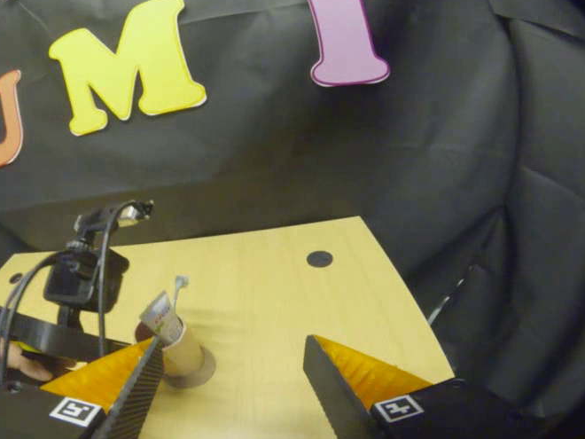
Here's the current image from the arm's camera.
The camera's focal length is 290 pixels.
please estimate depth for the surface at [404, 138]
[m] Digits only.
0.572

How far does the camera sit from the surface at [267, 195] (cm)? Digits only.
63.8

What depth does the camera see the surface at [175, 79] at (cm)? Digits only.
47.4

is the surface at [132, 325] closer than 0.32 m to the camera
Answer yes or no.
No

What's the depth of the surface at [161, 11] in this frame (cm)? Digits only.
38.9

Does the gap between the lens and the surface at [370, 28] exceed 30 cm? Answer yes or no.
Yes

